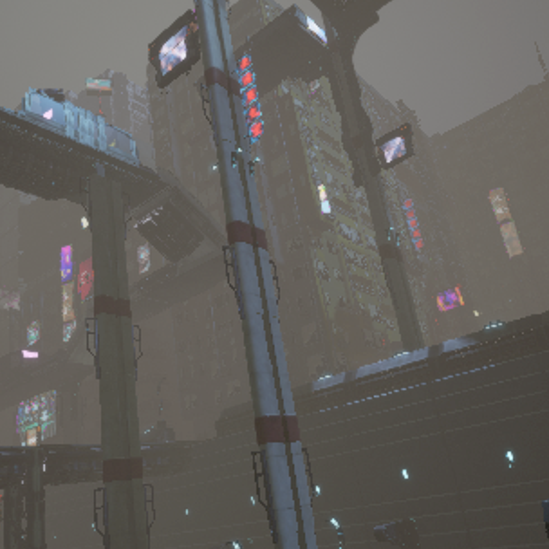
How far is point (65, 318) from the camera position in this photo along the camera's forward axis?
78418 millimetres

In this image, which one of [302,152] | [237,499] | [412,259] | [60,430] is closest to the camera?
[237,499]

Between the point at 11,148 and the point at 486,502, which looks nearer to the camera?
the point at 486,502

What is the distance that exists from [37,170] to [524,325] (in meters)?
29.9

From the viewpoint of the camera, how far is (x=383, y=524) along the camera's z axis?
99.2 ft

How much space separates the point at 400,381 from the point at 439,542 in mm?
8933

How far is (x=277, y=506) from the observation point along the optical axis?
22.2m

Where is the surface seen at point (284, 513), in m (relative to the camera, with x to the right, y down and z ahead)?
(0.37, 9.27, 22.16)

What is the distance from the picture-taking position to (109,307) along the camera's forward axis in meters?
32.5

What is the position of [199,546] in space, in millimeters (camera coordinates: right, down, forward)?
(-5427, 19645, 41209)

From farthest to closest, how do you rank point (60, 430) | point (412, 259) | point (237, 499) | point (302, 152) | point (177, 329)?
point (60, 430), point (412, 259), point (177, 329), point (302, 152), point (237, 499)

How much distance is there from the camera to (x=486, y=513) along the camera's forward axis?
97.5 ft

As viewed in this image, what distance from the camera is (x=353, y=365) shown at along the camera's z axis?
59.4m

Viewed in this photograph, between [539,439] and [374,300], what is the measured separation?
3330 centimetres

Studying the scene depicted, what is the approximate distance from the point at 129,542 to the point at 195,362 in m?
31.2

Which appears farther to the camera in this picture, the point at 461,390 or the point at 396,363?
the point at 396,363

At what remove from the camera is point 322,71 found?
4732cm

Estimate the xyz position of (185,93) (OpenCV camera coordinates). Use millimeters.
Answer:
(-11097, -22358, 71693)

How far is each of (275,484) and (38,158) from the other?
999 inches

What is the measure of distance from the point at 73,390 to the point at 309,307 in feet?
90.4

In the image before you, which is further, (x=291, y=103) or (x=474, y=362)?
(x=291, y=103)

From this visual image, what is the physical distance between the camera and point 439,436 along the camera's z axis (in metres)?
32.0

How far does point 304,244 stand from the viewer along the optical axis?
54754 millimetres
